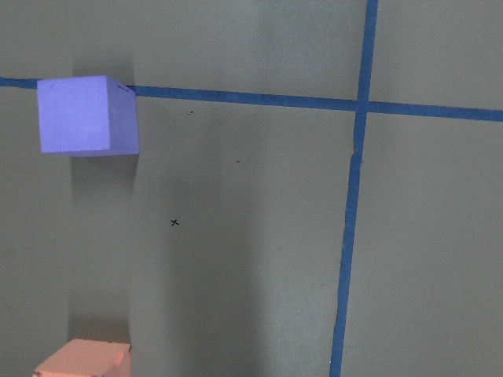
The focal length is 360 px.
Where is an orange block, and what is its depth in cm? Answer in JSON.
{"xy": [83, 359], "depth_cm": 32.5}
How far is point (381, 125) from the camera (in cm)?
33.5
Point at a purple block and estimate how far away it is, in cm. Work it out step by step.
Location: (86, 115)
Edges: (39, 119), (137, 113)
Span in the image = √((137 − 39)² + (119 − 113)²) = 98 px
True span ≈ 8.2 cm
Depth = focal length × true span / span in the image = 360 × 8.2 / 98 = 30.1 cm
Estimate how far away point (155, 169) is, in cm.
35.2
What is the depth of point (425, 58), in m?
0.330
